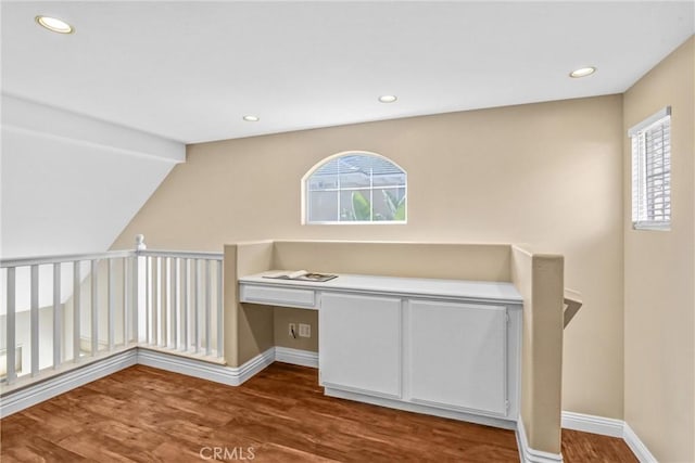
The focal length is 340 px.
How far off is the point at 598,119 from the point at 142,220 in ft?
16.3

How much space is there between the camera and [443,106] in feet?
9.20

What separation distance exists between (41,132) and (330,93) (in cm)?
234

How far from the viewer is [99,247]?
444cm

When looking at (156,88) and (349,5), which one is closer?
(349,5)

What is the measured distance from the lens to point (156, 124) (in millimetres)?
3248

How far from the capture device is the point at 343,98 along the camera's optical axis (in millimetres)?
2600

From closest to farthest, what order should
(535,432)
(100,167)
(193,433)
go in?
(535,432) < (193,433) < (100,167)

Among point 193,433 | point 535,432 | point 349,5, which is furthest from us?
point 193,433

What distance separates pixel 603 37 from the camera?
68.3 inches

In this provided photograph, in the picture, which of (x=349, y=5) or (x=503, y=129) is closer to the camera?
(x=349, y=5)

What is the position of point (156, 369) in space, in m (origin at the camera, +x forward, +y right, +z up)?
(3.05, -1.72, -1.24)

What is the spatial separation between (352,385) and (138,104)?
2.76 meters

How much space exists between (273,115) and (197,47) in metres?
1.17

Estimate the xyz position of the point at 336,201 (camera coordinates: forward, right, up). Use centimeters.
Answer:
(353, -12, 32)

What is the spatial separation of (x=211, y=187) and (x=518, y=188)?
10.6 feet

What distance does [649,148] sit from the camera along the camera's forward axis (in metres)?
2.21

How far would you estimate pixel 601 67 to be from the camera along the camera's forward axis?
6.84ft

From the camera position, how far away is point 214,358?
9.54 ft

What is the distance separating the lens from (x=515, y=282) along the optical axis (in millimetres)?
2465

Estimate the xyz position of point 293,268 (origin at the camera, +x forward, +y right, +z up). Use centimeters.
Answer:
(328, -52, -36)

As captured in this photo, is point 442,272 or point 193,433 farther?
point 442,272

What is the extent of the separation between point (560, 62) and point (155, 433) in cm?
335
